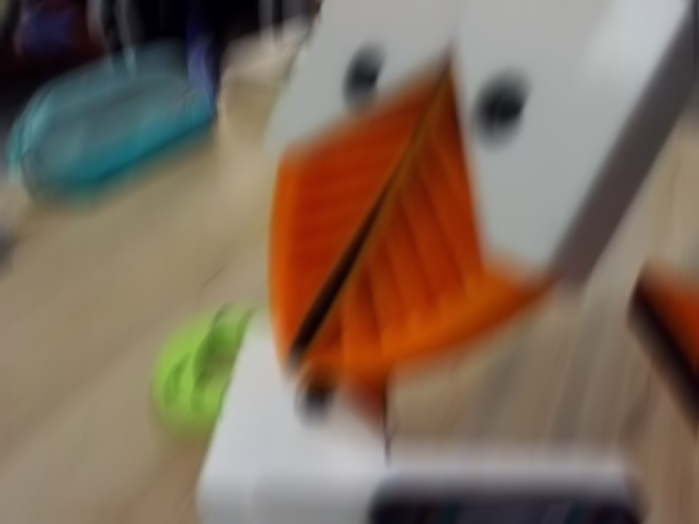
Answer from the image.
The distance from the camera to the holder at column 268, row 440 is 97 mm.
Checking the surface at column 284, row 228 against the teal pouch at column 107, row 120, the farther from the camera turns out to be the teal pouch at column 107, row 120.
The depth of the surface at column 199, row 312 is 427 mm.
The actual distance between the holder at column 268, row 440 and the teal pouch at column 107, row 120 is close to 575 mm.
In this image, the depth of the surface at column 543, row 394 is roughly 355 mm.
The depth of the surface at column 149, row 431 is 340 mm.
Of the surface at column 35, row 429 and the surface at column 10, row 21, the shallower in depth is the surface at column 35, row 429.
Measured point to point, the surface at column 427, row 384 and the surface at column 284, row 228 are 232 mm apart.
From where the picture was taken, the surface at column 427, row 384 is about 363 mm away.
